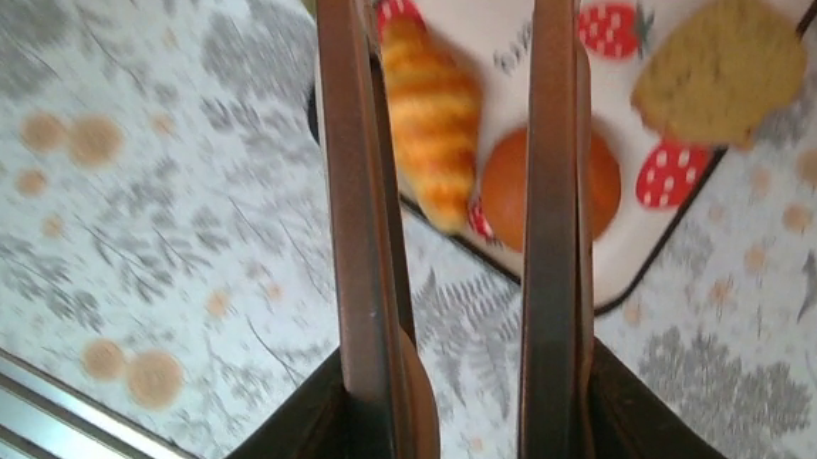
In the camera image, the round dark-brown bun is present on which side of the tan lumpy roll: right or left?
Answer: Left.
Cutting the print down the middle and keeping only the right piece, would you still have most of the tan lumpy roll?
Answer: Yes.
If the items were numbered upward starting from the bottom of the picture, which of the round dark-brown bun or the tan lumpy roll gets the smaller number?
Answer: The round dark-brown bun.
